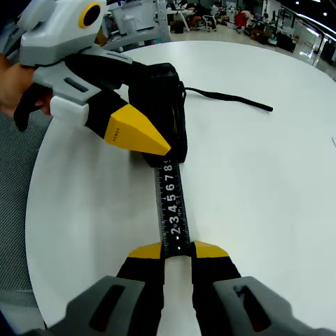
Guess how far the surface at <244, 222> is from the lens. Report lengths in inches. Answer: Estimated at 4.7 in.
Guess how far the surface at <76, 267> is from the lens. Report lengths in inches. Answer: Estimated at 4.6 in.
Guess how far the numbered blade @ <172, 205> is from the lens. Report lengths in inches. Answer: Estimated at 4.6 in.
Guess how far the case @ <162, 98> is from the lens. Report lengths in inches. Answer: Estimated at 4.1 in.
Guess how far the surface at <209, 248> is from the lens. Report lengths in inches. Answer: Estimated at 3.4 in.
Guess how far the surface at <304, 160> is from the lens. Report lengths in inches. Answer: Estimated at 5.3 in.
